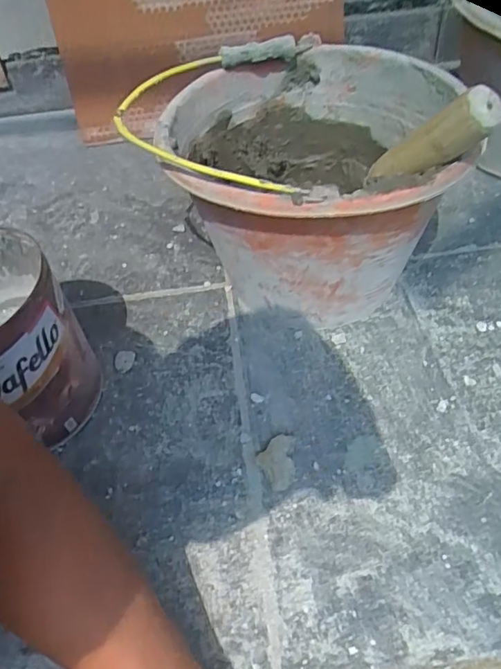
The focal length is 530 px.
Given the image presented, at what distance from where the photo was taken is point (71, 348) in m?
0.470

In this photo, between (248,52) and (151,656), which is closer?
(151,656)

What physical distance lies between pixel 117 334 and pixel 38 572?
0.310 metres

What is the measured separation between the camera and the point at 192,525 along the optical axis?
446 millimetres

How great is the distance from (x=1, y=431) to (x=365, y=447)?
30.5 cm

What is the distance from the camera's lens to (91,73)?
33.86 inches

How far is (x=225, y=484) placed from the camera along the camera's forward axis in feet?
1.532

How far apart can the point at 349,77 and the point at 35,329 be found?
16.31 inches

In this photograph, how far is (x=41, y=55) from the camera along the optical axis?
0.865 metres

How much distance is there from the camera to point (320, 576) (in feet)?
1.356

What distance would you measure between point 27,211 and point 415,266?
52.6 cm

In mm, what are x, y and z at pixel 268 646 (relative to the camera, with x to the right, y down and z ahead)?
(13, 227, 387)

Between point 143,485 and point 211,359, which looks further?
point 211,359

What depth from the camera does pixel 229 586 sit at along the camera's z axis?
1.361 feet

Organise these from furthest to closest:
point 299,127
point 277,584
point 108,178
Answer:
point 108,178 > point 299,127 > point 277,584

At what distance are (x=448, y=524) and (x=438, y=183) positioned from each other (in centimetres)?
27.2

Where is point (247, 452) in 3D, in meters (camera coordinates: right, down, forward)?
(-0.003, 0.107, 0.483)

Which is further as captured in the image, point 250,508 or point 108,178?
point 108,178

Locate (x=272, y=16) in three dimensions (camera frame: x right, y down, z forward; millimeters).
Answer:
(32, -445, 745)

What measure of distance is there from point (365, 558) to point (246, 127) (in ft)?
1.475

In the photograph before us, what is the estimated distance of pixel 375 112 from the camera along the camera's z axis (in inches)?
22.69

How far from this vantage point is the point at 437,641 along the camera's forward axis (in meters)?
0.379

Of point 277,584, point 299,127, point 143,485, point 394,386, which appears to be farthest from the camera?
point 299,127
